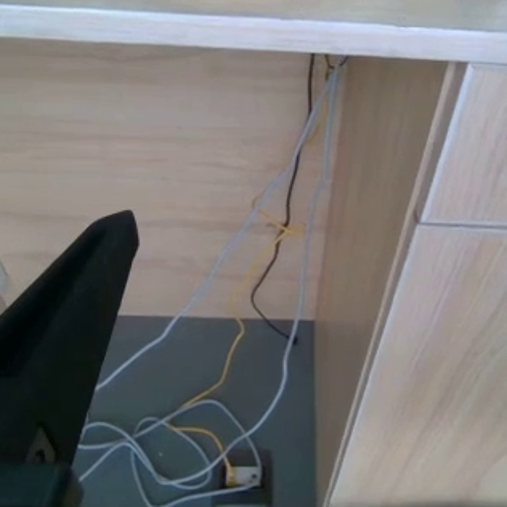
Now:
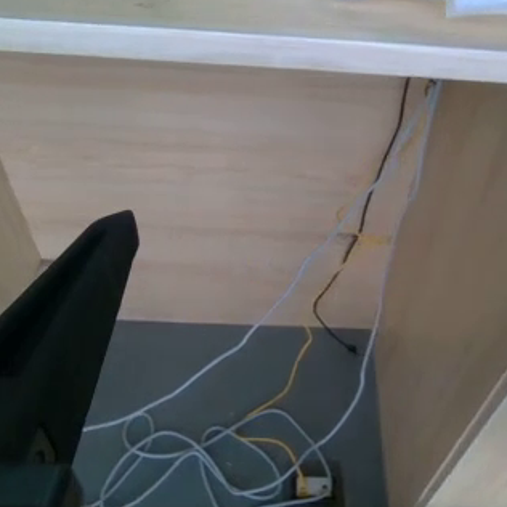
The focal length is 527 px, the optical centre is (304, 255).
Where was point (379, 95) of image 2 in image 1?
[284, 77]
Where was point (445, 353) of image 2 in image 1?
[342, 338]
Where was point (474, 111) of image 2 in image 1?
[359, 94]
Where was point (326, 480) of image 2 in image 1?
[256, 469]
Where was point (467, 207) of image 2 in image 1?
[354, 191]
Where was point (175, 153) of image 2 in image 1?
[92, 142]
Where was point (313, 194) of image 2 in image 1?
[235, 183]
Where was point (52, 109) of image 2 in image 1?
out of view
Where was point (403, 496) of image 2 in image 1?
[322, 484]
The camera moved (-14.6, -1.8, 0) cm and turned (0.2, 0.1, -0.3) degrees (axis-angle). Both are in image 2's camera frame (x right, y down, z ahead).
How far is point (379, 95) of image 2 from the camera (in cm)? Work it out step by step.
In image 1: (284, 77)
Lens distortion: small
Corrected for the turn = (284, 77) rotated by (-0.2, -0.1, 0.3) degrees = (284, 79)
Shift in x = 284 - 379 = -95 px
Pixels from centre = 284 - 304 = -20 px
Depth = (focal length · move right - pixels from centre · move ahead) / shift = (527 · (-14.6) - (-20) · 0) / (-95) = (-7694.2 - 0) / (-95) = -7694.2 / (-95) = 81.0 cm
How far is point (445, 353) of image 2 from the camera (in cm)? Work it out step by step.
In image 1: (342, 338)
Lens distortion: small
Corrected for the turn = (342, 338) rotated by (-0.2, -0.1, 0.3) degrees = (341, 340)
Shift in x = 341 - 445 = -104 px
Pixels from centre = 341 - 304 = 37 px
Depth = (focal length · move right - pixels from centre · move ahead) / shift = (527 · (-14.6) - 37 · 0) / (-104) = (-7694.2 - 0) / (-104) = -7694.2 / (-104) = 74.0 cm
